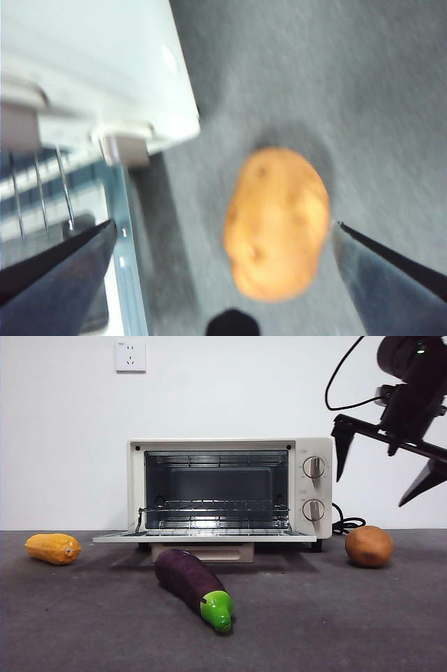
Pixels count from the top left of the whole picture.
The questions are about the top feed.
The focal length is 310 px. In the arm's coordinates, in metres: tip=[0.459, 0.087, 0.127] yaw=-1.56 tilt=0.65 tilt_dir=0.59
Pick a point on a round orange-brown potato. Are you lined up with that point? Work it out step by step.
Round orange-brown potato: at (277, 220)
Where the gripper would land if lowered straight down: (265, 225)
Error right in the image: about 0.008 m
Error up in the image: about 0.003 m
Image right, in the arm's axes = (cos(yaw), sin(yaw)) = (cos(-1.56), sin(-1.56)) = (0.011, -1.000)
Image up, in the arm's axes = (-sin(yaw), cos(yaw)) = (1.000, 0.011)
Move = error right * image right + error up * image up = 0.008 * (0.011, -1.000) + 0.003 * (1.000, 0.011) = (0.003, -0.008) m
Goal = tip + move = (0.459, 0.087) + (0.003, -0.008) = (0.462, 0.079) m
Length of the move = sqrt(0.003^2 + (-0.008)^2) = 0.009 m
Lined up (within 0.02 m)? 0.009 < 0.02, so yes
